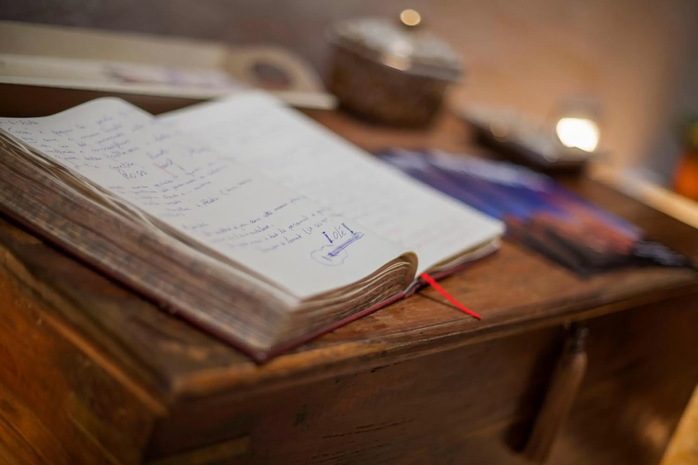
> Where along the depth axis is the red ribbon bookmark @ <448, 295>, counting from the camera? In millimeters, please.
583 mm or so.
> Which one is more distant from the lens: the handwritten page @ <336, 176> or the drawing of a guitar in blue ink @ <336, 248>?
The handwritten page lies farther out.
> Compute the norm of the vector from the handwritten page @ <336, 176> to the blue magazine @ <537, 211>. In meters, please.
Close to 0.203 m.
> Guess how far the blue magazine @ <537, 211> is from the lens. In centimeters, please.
77.2 cm, roughly.
